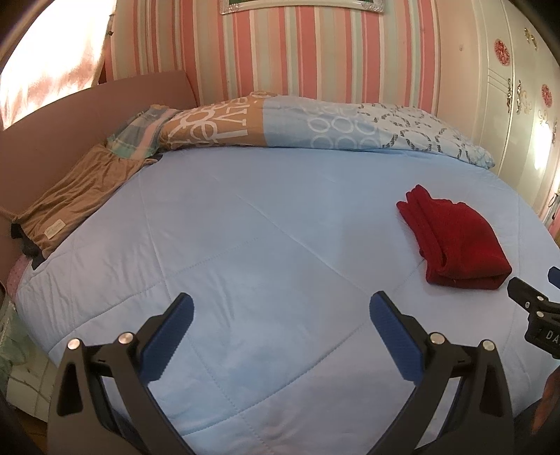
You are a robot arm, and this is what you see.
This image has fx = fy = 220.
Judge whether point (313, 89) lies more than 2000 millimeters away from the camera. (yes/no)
No.

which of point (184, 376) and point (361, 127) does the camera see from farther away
Point (361, 127).

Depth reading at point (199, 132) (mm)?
Roughly 888 millimeters.

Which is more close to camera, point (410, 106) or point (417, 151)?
Point (417, 151).

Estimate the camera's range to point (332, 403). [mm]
Roughly 185 millimeters.

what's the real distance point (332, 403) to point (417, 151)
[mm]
Roughly 972 millimeters.

